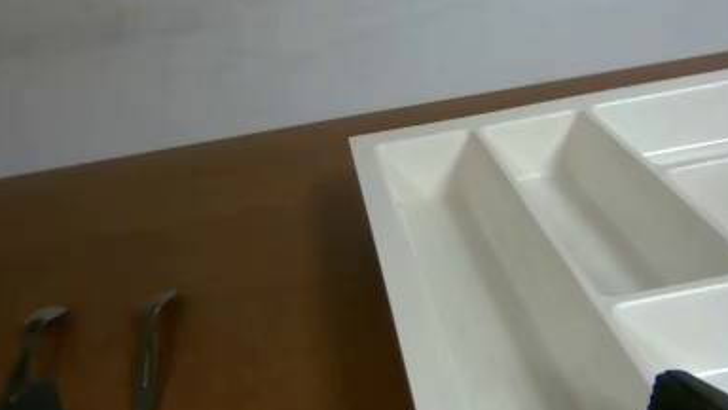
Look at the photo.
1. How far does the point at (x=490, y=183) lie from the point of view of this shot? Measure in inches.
approximately 16.4 inches
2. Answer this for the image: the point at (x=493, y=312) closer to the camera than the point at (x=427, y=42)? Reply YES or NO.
YES
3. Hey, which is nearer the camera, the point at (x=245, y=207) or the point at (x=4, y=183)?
the point at (x=245, y=207)
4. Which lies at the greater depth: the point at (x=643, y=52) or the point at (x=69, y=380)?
the point at (x=643, y=52)
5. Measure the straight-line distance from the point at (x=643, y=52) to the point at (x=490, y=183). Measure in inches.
approximately 12.5 inches
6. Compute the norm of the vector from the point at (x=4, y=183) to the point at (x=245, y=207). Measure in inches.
approximately 10.7 inches
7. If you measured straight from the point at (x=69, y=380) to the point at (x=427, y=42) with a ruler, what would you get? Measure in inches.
approximately 16.4 inches
